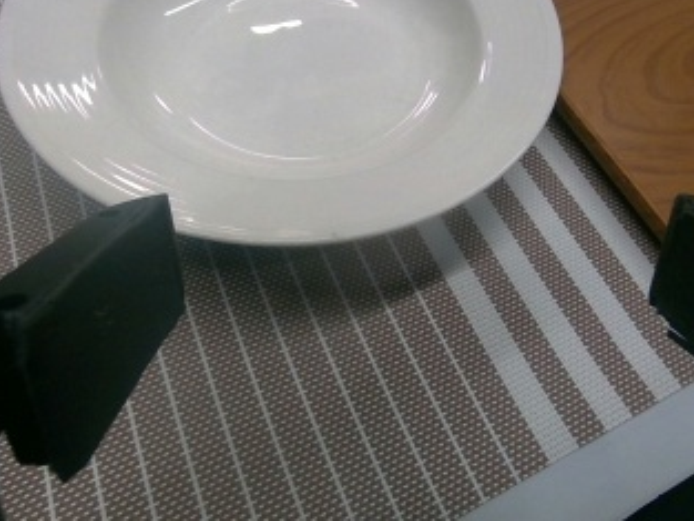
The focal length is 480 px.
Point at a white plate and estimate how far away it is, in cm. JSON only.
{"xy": [318, 109], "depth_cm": 20.3}
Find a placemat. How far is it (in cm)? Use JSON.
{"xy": [386, 371], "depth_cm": 16.2}
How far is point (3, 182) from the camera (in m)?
0.180
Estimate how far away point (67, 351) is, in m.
0.061
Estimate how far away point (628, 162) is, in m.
0.208
